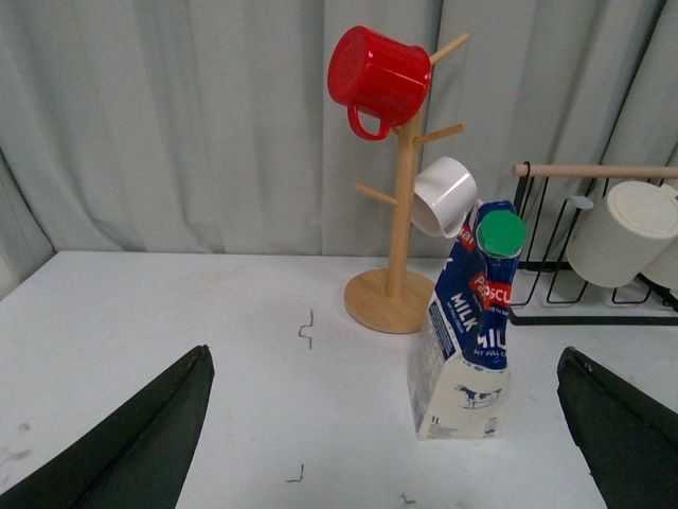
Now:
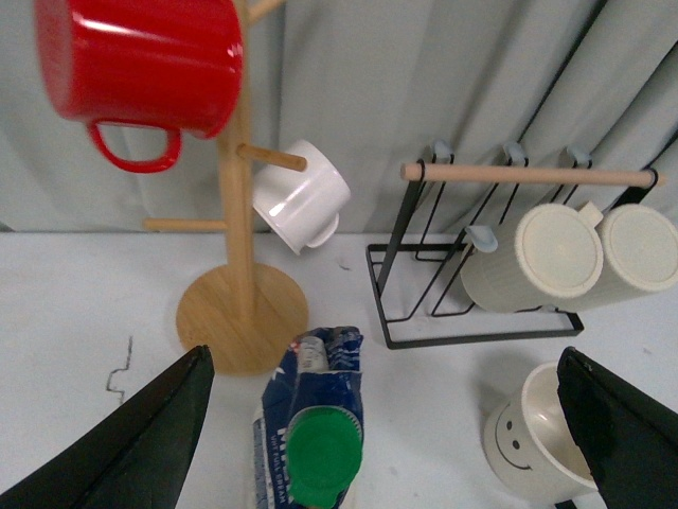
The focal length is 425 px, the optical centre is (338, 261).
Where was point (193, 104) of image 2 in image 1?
[406, 95]
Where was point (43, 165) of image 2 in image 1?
[267, 191]
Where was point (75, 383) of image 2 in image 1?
[277, 331]
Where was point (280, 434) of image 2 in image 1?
[453, 299]
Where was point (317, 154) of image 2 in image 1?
[455, 162]
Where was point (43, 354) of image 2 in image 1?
[254, 315]
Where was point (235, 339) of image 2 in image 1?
[391, 309]
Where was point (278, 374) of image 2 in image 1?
[448, 264]
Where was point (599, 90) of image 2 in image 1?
[656, 116]
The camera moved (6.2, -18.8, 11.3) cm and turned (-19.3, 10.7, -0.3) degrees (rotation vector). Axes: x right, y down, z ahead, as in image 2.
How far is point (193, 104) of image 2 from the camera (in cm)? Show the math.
In image 1: (406, 95)
Lens distortion: small
Corrected for the turn = (406, 95) rotated by (19.3, -10.7, 0.3) degrees = (333, -99)
Shift in y = -99 - 104 = -203 px
Pixels from centre = -99 - 261 = -360 px
Depth = (focal length * move down - pixels from centre * move ahead) / shift = (425 * (-18.8) - (-360) * 11.3) / (-203) = (-7990 - (-4068)) / (-203) = -3922 / (-203) = 19.3 cm
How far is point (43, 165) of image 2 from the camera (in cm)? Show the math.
In image 1: (267, 191)
Lens distortion: small
Corrected for the turn = (267, 191) rotated by (19.3, -10.7, 0.3) degrees = (167, 19)
Shift in y = 19 - 165 = -146 px
Pixels from centre = 19 - 261 = -242 px
Depth = (focal length * move down - pixels from centre * move ahead) / shift = (425 * (-18.8) - (-242) * 11.3) / (-146) = (-7990 - (-2734.6)) / (-146) = -5255.4 / (-146) = 36.0 cm
